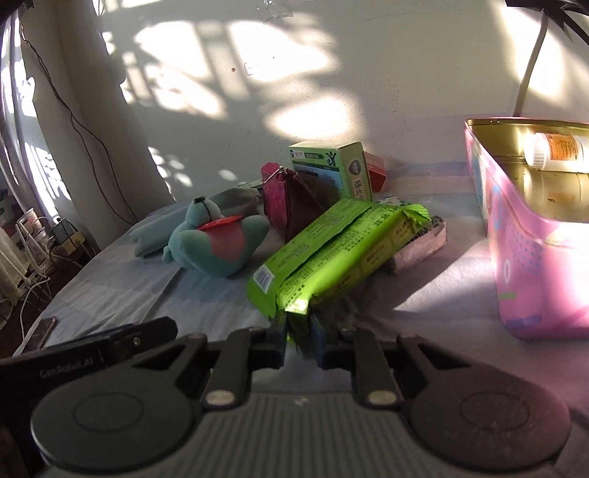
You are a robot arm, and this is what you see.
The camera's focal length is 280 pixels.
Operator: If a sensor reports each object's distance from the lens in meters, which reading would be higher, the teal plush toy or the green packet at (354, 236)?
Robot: The teal plush toy
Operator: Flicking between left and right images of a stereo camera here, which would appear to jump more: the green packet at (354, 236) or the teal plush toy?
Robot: The green packet
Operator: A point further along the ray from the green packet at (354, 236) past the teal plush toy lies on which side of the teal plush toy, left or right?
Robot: Left
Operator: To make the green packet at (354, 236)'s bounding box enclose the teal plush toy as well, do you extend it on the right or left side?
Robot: Left
